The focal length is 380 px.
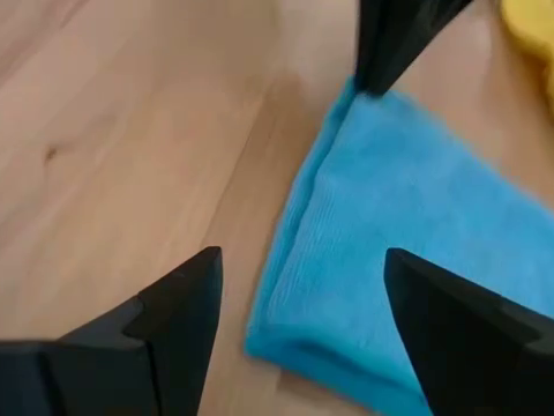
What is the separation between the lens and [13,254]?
115mm

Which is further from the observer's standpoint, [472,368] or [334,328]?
[334,328]

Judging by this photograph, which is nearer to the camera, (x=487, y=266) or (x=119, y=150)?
(x=119, y=150)

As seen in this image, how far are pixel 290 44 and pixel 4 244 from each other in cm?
17.8

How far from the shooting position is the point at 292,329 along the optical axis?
14.3 centimetres

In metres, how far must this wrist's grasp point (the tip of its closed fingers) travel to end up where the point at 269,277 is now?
0.044

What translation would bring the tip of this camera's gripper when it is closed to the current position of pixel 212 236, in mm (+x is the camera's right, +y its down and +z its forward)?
(-32, -7, 39)

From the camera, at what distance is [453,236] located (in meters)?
0.209

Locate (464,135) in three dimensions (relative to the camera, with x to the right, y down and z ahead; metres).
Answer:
(0.129, -0.050, 0.263)

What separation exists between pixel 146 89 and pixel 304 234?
95mm

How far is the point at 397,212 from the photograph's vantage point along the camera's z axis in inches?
7.75

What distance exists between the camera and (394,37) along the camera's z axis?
0.164m

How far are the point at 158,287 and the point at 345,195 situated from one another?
121 mm

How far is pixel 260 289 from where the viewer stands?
0.147 m

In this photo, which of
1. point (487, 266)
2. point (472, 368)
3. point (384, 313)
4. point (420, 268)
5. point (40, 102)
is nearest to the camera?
point (472, 368)

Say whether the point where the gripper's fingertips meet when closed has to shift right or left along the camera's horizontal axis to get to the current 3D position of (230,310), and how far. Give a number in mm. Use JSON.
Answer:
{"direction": "left", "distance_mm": 24}

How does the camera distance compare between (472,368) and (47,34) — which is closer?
(472,368)

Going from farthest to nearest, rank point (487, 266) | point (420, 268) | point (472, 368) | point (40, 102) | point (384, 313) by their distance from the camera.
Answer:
point (487, 266)
point (384, 313)
point (40, 102)
point (420, 268)
point (472, 368)

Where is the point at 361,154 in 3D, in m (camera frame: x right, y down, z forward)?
(0.045, -0.029, 0.202)

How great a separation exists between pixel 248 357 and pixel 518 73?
0.358 metres

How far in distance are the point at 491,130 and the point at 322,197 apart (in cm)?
17.9

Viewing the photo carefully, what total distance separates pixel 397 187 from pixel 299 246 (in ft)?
0.244

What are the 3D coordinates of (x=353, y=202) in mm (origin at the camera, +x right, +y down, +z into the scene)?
(37, -3, 185)

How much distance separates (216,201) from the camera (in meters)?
0.156

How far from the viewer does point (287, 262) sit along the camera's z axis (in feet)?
0.513

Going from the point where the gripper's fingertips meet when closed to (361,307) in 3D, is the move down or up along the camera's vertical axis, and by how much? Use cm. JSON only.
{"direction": "down", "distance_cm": 2.4}

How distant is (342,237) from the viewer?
17.4 centimetres
